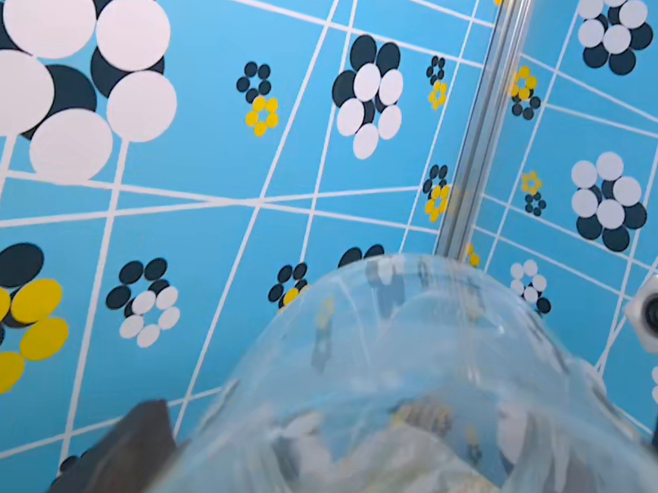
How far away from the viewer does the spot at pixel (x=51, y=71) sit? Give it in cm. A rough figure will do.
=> 40 centimeters
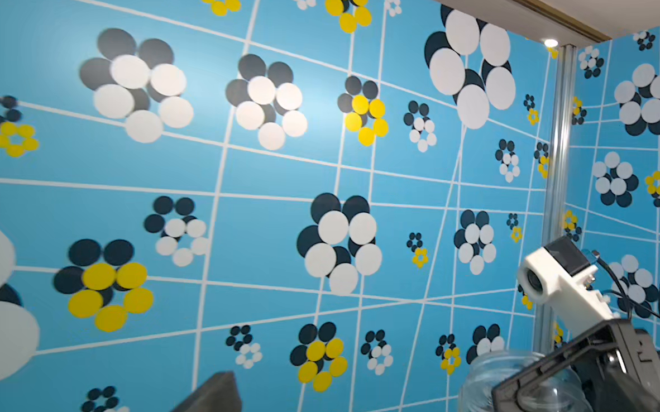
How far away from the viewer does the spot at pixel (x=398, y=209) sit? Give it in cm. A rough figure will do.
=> 72 centimeters
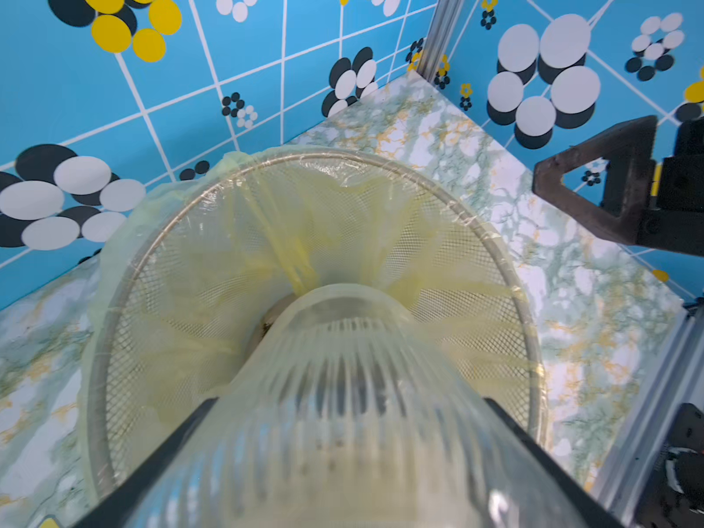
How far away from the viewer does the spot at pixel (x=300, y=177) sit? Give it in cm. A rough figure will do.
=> 24 centimeters
